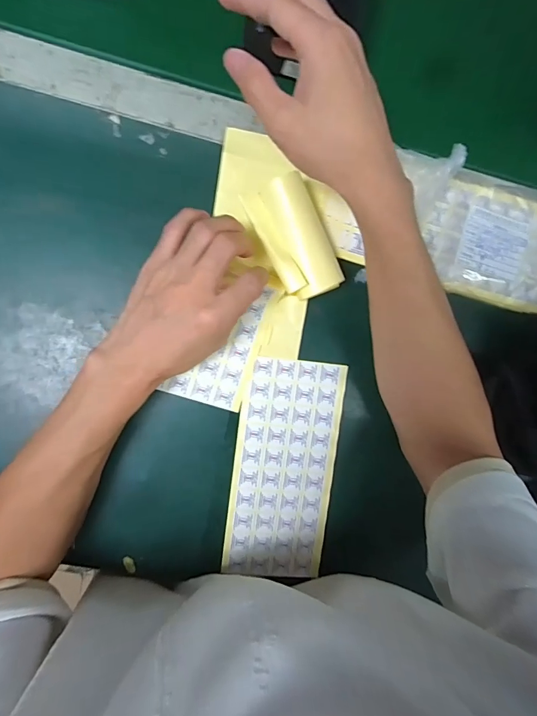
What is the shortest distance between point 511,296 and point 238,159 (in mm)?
279

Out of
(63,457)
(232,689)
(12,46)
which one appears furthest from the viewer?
(12,46)

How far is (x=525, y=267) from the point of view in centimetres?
36.5

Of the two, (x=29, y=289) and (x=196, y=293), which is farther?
(x=29, y=289)

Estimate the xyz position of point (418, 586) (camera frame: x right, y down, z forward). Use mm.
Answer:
(126, 191, 332)

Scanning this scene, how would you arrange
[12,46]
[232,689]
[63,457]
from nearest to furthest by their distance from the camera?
[232,689] → [63,457] → [12,46]

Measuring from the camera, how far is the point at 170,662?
9.81 inches

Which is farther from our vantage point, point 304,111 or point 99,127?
point 99,127

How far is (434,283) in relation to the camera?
0.283m

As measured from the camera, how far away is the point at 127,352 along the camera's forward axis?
0.291m

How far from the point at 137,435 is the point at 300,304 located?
190 millimetres

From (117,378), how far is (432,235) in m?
0.293

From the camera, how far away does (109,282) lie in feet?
1.142

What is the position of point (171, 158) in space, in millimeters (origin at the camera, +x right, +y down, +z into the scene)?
(-84, -173, 344)

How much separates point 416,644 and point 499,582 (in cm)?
6.3

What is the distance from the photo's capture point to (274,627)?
0.252 metres

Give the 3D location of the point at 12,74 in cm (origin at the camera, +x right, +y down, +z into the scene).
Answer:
(-20.8, -22.9, 32.2)

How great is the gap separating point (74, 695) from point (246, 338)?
265 millimetres

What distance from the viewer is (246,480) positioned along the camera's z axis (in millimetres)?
373

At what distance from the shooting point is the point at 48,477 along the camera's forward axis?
288mm

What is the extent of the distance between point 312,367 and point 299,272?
92 mm

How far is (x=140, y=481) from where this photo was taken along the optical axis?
364mm

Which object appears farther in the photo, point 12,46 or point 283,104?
point 12,46
